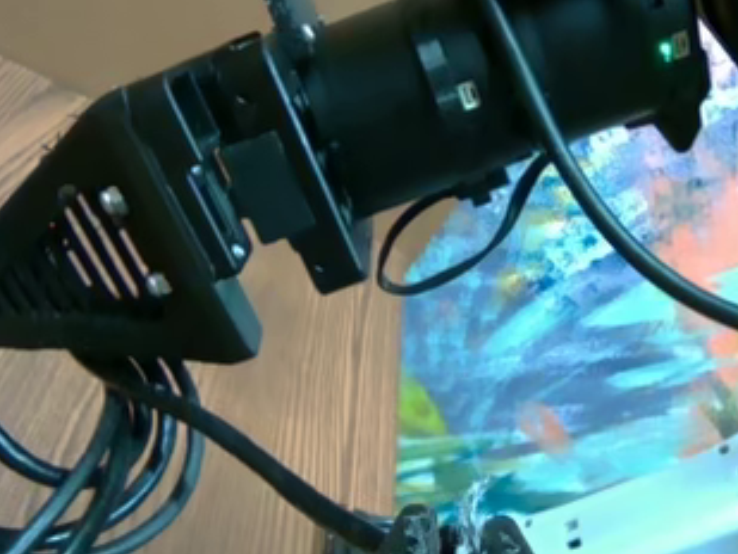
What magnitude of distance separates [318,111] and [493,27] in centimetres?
5.0

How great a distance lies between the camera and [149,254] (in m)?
0.184

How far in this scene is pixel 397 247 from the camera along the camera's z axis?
0.958 m

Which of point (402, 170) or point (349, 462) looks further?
point (349, 462)

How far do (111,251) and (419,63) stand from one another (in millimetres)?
90

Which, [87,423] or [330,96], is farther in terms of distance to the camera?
[87,423]

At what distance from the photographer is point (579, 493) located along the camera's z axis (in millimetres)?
1226

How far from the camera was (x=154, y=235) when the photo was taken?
18.1 centimetres

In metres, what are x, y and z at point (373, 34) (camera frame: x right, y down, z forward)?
(0.002, -0.065, 0.210)

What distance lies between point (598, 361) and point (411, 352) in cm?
26.1

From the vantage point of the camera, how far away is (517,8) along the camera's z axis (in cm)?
20.2

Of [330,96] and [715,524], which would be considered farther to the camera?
[715,524]

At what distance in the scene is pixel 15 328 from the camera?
0.203 m

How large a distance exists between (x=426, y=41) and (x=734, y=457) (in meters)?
0.270

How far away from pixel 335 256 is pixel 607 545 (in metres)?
0.249

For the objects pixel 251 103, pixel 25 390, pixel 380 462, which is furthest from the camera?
pixel 380 462

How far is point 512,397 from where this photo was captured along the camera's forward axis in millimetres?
1110

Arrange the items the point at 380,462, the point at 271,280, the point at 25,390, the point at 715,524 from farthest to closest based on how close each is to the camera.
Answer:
1. the point at 271,280
2. the point at 380,462
3. the point at 25,390
4. the point at 715,524

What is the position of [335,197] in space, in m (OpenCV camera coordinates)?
(-0.008, -0.020, 0.197)

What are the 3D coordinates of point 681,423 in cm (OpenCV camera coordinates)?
(47.2, 22.2, 112.2)

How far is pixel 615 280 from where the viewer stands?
0.974 meters

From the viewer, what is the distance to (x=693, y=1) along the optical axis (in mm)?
197
